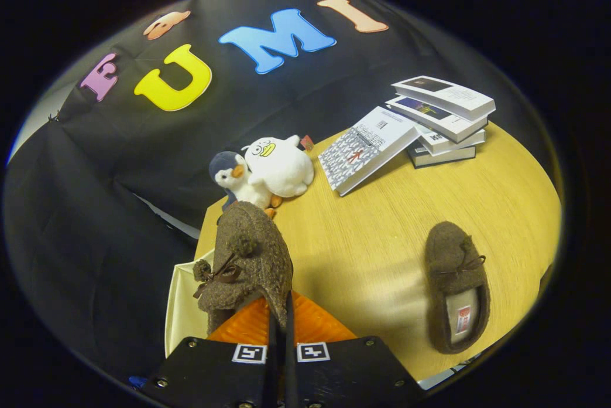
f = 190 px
Suppose the brown fuzzy shoe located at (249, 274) and the white plush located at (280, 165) were shifted, keeping their distances from the camera, so it looked straight through both. Which would be at the back, the white plush or the brown fuzzy shoe?
The white plush

Flicking between left and right images of a stereo camera here, which would appear to jump less: the white plush or the brown fuzzy shoe?
The white plush

